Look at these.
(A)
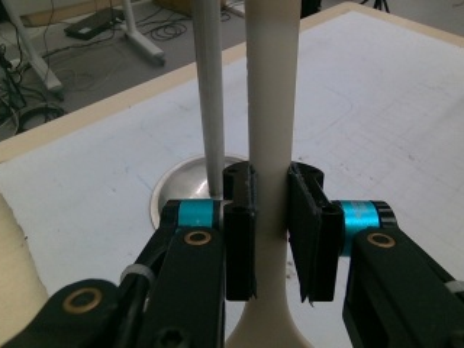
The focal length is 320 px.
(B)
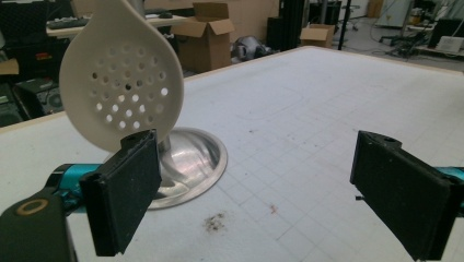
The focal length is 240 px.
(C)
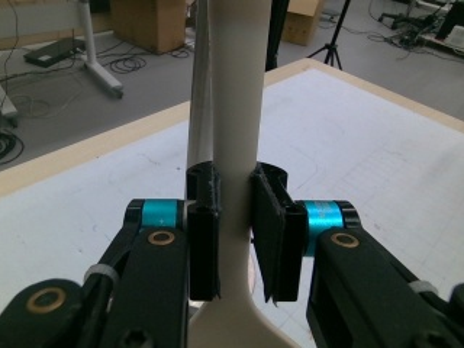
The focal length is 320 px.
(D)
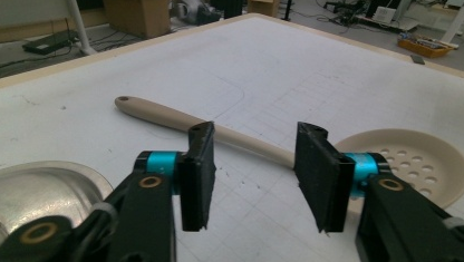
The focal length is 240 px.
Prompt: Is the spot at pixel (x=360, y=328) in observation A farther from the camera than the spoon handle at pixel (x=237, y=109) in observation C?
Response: No

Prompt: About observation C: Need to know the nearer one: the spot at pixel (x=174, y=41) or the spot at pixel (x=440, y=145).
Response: spot at pixel (x=440, y=145)

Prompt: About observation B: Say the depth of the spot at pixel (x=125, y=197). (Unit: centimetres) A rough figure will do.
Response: 7

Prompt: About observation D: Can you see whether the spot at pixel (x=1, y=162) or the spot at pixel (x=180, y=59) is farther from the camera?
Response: spot at pixel (x=180, y=59)

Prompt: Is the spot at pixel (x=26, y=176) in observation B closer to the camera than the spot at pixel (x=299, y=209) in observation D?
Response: No

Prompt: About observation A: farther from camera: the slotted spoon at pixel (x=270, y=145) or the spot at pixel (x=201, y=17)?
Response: spot at pixel (x=201, y=17)

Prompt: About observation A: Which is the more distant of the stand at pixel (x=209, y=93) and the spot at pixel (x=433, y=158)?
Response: spot at pixel (x=433, y=158)

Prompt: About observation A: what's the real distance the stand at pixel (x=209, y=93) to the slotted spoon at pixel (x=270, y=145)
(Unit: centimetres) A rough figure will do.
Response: 17

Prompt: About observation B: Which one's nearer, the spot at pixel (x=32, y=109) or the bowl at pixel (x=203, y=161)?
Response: bowl at pixel (x=203, y=161)

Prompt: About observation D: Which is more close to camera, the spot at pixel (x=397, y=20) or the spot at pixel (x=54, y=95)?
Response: spot at pixel (x=54, y=95)

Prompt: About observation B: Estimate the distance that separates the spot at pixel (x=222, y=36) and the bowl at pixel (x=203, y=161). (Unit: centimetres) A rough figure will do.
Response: 229

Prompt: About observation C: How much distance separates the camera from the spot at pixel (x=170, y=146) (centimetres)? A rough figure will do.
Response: 50

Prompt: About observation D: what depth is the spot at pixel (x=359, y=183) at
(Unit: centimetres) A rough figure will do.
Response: 8

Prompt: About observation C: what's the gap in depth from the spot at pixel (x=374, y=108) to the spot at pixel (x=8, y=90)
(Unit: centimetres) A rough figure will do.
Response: 96

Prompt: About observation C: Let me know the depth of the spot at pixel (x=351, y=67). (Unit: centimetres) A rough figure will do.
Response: 273

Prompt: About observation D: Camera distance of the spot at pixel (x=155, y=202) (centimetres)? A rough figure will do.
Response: 6

